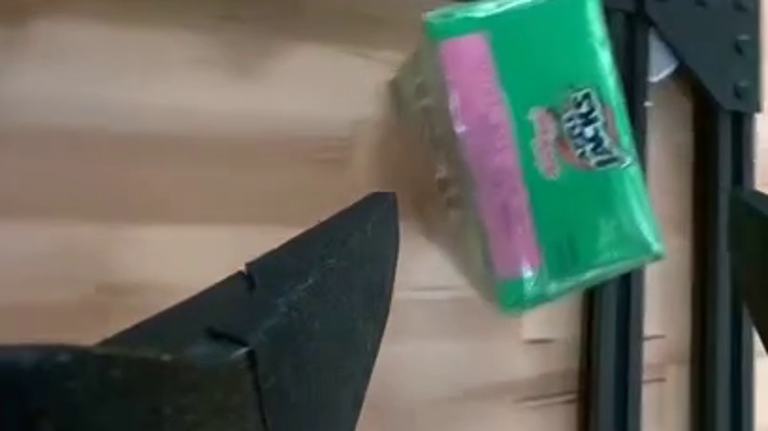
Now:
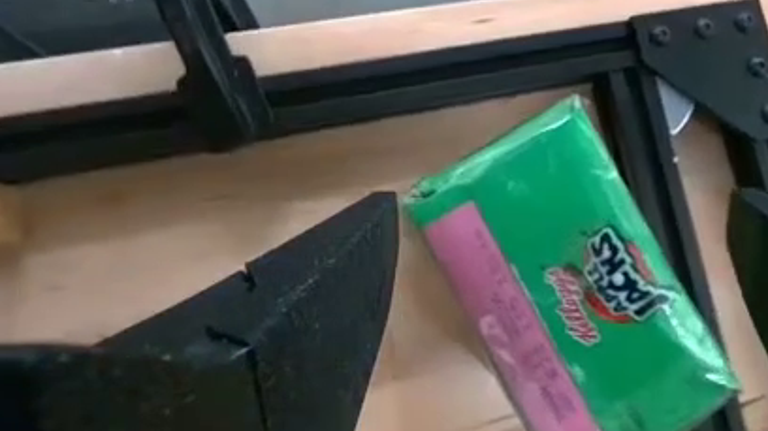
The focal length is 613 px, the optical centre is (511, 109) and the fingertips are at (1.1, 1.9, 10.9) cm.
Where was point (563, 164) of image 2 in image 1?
[567, 27]
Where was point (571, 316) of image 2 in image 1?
[541, 150]
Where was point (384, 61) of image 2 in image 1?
out of view
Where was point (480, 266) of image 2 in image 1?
[479, 87]
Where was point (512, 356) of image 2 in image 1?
[485, 168]
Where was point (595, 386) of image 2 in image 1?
[545, 213]
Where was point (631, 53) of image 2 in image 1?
[634, 0]
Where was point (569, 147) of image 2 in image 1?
[576, 15]
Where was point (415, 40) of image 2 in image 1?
out of view
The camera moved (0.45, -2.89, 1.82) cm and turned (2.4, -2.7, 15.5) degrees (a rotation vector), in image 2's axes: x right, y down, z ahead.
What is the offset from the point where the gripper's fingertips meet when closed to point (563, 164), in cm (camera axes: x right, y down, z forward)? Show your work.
In image 1: (567, 27)
Lens distortion: small
With the camera's turn undone = (567, 27) rotated by (-2.4, 2.7, -15.5) degrees = (575, 37)
Shift in y = 37 - 164 = -127 px
Pixels from centre = 37 - 109 = -72 px
Depth = (focal length * move down - pixels from centre * move ahead) / shift = (613 * (-2.89) - (-72) * 1.82) / (-127) = (-1771.57 - (-131.04)) / (-127) = -1640.53 / (-127) = 12.9 cm
Right of the camera = (x - centre x) * depth / focal length = (563 - 511) * 12.9 / 613 = 1.1 cm
Down from the camera = (y - centre y) * depth / focal length = (164 - 109) * 12.9 / 613 = 1.2 cm
Offset = (right, down, depth) - fingertips = (1.1, 1.2, 12.9) - (1.1, 1.9, 10.9) = (0.0, -0.7, 2.0) cm
Is that point where the fingertips would close? no
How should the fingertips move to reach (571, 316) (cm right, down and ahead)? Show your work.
In image 1: (541, 150)
Lens distortion: small
With the camera's turn undone = (541, 150) rotated by (-2.4, 2.7, -15.5) degrees = (583, 162)
Shift in y = 162 - 316 = -154 px
Pixels from centre = 162 - 109 = 53 px
Depth = (focal length * move down - pixels from centre * move ahead) / shift = (613 * (-2.89) - 53 * 1.82) / (-154) = (-1771.57 - 96.46) / (-154) = -1868.03 / (-154) = 12.1 cm
Right of the camera = (x - centre x) * depth / focal length = (571 - 511) * 12.1 / 613 = 1.2 cm
Down from the camera = (y - centre y) * depth / focal length = (316 - 109) * 12.1 / 613 = 4.1 cm
Offset = (right, down, depth) - fingertips = (1.2, 4.1, 12.1) - (1.1, 1.9, 10.9) = (0.1, 2.2, 1.2) cm
Is that point where the fingertips would close? no
